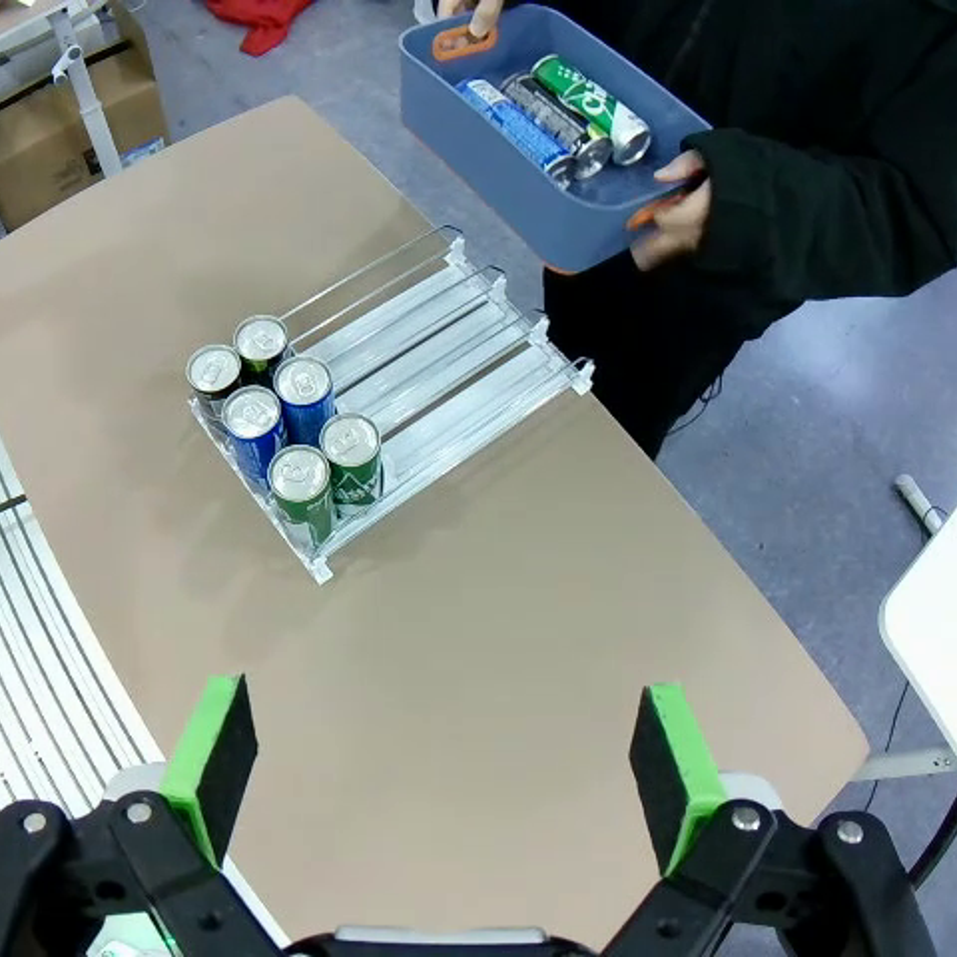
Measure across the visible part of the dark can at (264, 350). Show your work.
Actual size: about 4.7 cm
Edge pixels: (239, 356), (288, 346)
Apparent size = sqrt((288 - 239)^2 + (356 - 346)^2) = 50 px
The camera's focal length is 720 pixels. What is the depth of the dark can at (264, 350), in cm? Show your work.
Distance = focal length * actual size / apparent size = 720 * 4.7 / 50 = 67.7 cm
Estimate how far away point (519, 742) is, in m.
0.65
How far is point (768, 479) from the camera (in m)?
1.82
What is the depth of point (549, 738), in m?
0.65
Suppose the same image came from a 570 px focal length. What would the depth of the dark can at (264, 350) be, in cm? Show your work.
Distance = focal length * actual size / apparent size = 570 * 4.7 / 50 = 53.6 cm
